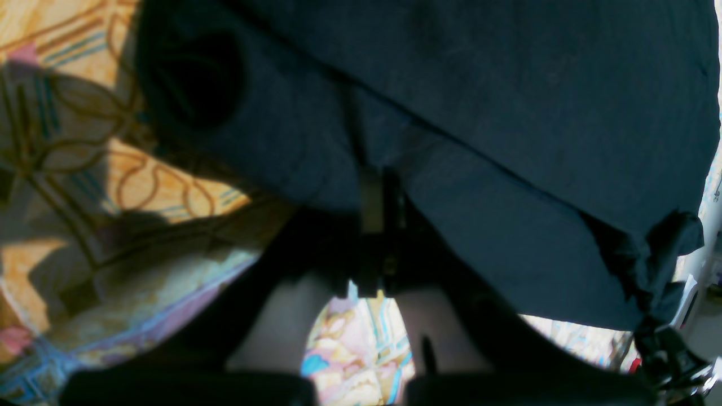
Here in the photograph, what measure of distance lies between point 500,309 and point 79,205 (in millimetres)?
108

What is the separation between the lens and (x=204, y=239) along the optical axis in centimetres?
9.9

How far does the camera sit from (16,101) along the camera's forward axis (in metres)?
0.069

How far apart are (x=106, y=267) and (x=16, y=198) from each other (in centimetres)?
2.7

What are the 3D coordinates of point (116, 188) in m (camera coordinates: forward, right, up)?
(0.084, -0.070, 0.005)

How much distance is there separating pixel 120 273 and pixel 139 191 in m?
0.026

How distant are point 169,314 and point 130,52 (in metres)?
0.078

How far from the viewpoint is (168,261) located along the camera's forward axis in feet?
0.314

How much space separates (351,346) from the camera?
14.7 centimetres

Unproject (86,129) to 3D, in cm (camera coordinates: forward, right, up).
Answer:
(7.8, -7.2, 2.0)

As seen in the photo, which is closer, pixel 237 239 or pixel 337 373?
pixel 237 239

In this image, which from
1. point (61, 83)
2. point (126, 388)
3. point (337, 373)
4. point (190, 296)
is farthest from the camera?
point (337, 373)

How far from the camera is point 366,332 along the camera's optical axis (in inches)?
5.86

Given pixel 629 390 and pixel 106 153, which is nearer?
pixel 629 390

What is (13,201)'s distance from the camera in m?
0.074

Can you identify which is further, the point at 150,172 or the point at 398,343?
the point at 398,343

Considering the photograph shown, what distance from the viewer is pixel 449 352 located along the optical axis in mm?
66

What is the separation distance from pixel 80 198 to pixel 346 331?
0.109 meters

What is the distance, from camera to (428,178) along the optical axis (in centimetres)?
14.6

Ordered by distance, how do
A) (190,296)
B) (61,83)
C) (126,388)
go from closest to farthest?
(126,388)
(61,83)
(190,296)

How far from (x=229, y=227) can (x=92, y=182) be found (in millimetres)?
37

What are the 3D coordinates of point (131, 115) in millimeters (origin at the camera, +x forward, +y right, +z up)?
(81, -63, 24)

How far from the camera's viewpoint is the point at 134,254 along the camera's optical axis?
0.091 m
